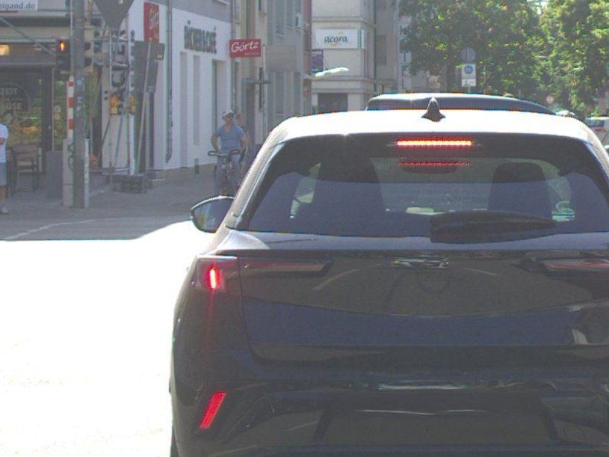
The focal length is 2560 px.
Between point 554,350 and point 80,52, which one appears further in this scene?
point 80,52

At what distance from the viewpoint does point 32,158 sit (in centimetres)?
4248

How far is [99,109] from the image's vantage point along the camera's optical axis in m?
48.2

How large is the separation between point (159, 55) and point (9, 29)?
3011 mm

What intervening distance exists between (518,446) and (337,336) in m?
0.68

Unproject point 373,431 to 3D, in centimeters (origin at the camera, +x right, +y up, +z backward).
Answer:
(22, -62, -797)

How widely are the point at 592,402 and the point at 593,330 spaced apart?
23 centimetres

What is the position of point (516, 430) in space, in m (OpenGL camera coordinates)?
(0.67, -0.63, -8.09)

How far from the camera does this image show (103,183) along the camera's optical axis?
43930 mm

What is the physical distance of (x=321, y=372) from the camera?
830 centimetres

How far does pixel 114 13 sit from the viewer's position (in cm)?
5089

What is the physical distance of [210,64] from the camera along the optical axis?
59.2 m

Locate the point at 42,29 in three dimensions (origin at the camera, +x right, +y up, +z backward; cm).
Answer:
(-520, 392, -5115)

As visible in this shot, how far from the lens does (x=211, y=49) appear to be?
5926cm

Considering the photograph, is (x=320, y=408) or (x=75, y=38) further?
(x=75, y=38)

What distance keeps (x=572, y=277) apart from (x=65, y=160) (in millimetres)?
43679

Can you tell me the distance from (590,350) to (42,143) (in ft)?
135

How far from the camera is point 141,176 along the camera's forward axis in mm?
51093

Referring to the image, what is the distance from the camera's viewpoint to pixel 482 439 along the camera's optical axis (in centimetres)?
807

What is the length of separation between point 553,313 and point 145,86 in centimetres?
4304

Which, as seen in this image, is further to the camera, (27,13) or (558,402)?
(27,13)
